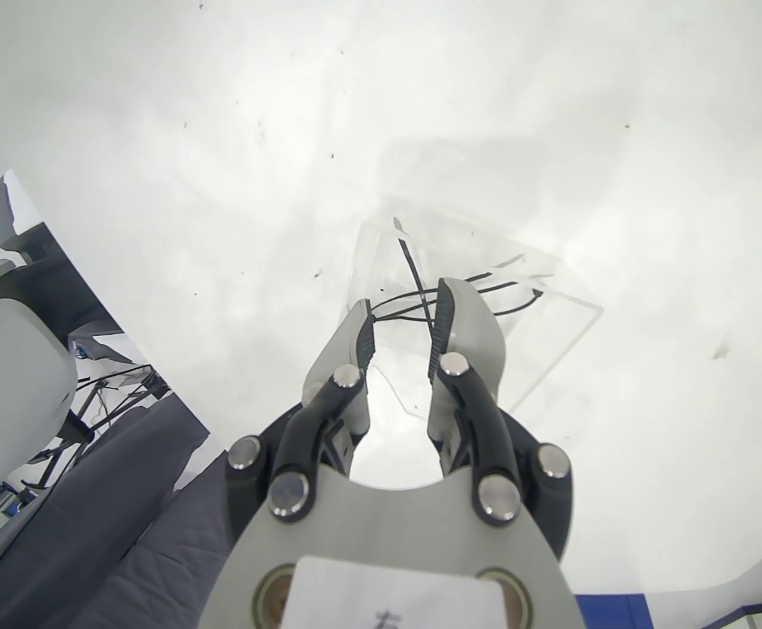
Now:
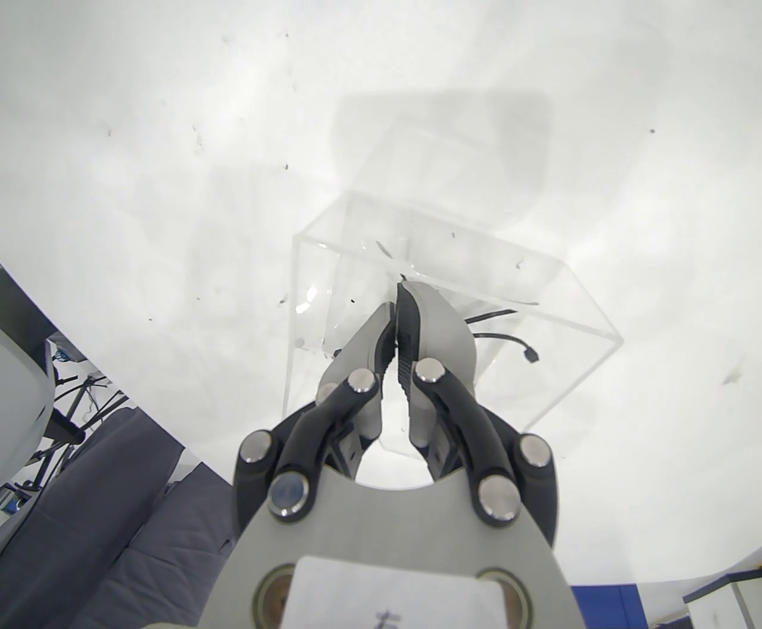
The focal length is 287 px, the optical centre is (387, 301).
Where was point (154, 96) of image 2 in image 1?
[229, 99]
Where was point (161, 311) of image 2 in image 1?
[207, 288]
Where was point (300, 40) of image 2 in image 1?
[354, 58]
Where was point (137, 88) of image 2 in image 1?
[215, 91]
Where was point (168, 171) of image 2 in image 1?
[233, 161]
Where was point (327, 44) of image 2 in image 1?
[374, 62]
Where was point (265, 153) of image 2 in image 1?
[317, 146]
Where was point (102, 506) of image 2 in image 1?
[112, 501]
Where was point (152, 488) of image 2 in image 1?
[161, 486]
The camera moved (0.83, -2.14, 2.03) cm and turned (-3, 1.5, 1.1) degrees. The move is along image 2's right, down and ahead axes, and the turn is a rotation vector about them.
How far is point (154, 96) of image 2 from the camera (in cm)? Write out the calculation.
In image 1: (229, 99)
Lens distortion: too large to triangulate
Estimated depth ≈ 9.2 cm
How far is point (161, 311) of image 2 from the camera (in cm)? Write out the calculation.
In image 1: (207, 288)
Lens distortion: too large to triangulate
Estimated depth ≈ 15.7 cm
